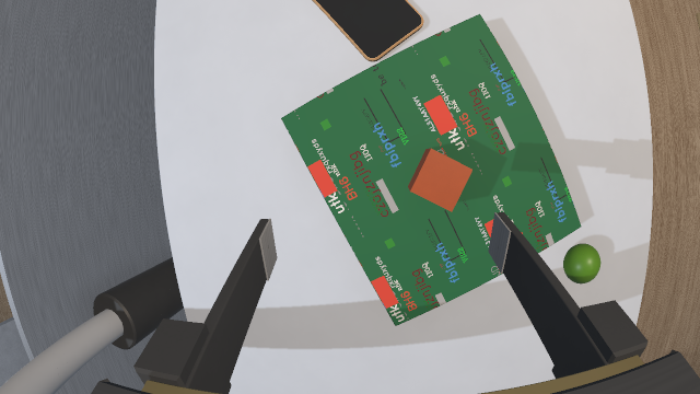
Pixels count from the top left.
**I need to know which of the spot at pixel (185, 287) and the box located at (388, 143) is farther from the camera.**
The spot at pixel (185, 287).

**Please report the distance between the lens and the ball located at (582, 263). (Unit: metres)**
Roughly 0.280 metres.

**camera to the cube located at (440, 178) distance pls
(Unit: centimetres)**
Roughly 25.9 centimetres.

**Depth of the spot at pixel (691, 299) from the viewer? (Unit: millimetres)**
Roughly 1046 millimetres.

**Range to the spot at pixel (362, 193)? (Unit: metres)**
Roughly 0.305 metres.

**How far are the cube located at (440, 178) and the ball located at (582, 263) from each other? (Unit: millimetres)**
Roughly 181 millimetres.

